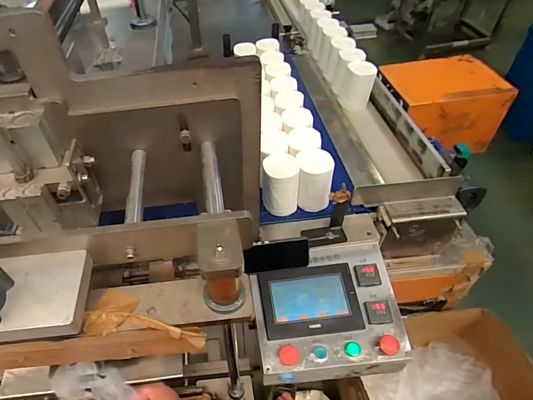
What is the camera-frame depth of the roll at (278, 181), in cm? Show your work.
Edge pixels: (280, 153), (280, 217)
True size across the line of sight ~ 15.6 cm
Size in the image = 217 - 153 = 64 px
Focal length ~ 360 px
Distance = focal length * true size / size in the image = 360 * 15.6 / 64 = 87.8 cm
